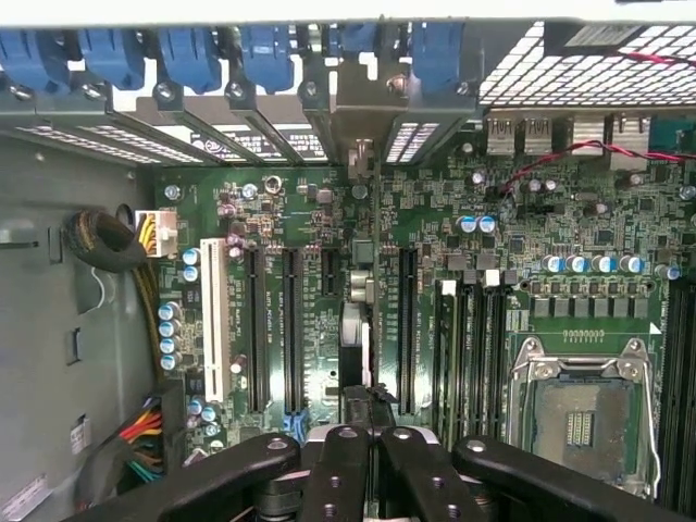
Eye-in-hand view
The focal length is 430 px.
Estimate depth: the spot at pixel (564,272). Answer in a sentence.
I'd estimate 226 millimeters.
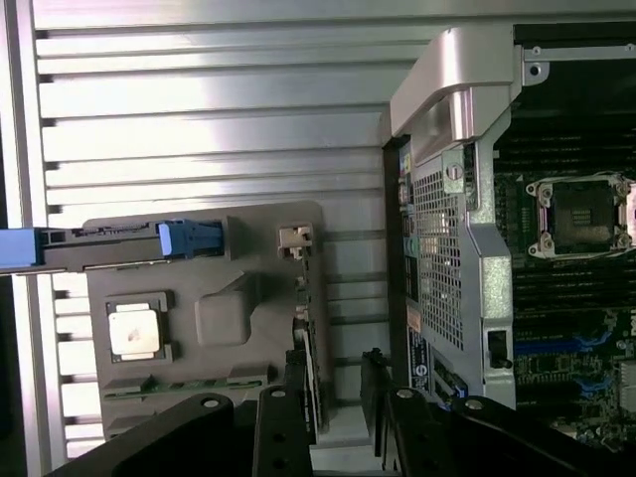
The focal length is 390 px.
Estimate depth: the spot at pixel (315,127). Answer in a sentence.
I'd estimate 364 millimeters.
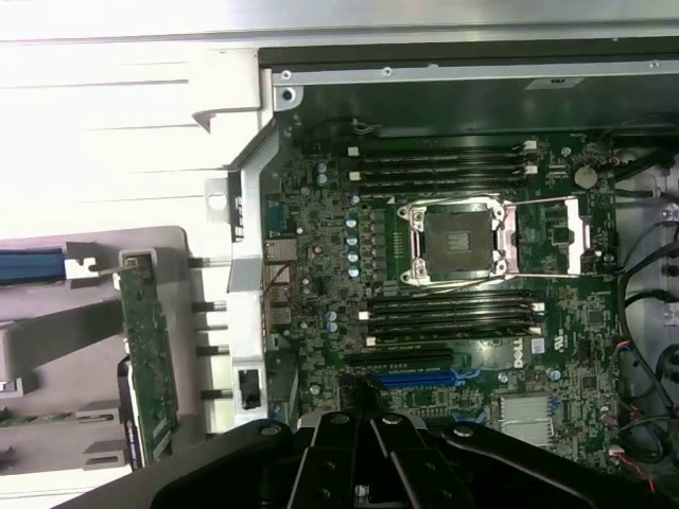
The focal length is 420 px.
Estimate depth: the spot at pixel (145,475). Answer in a sentence.
I'd estimate 80 millimeters.
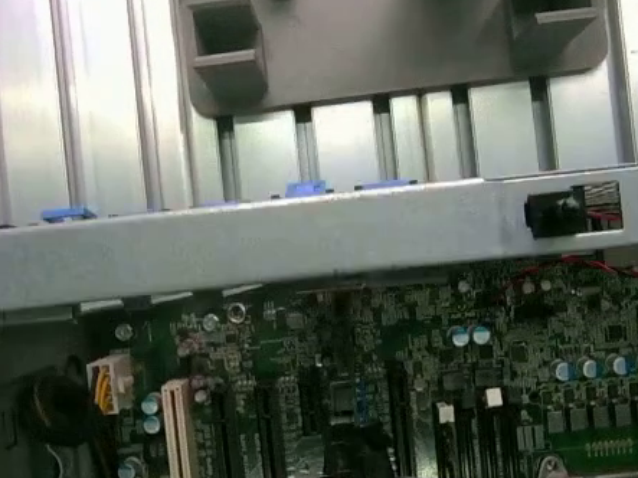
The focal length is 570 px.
Estimate depth: the spot at pixel (429,174). Answer in a sentence.
I'd estimate 286 millimeters.
